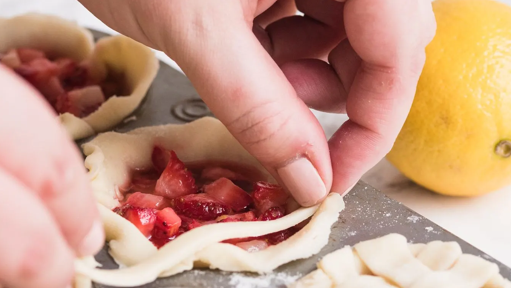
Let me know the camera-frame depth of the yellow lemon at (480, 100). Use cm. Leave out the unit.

49.4

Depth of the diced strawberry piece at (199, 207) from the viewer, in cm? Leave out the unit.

45.9

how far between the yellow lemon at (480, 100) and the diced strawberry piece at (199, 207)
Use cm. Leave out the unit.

10.6

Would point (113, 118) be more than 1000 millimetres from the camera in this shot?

no

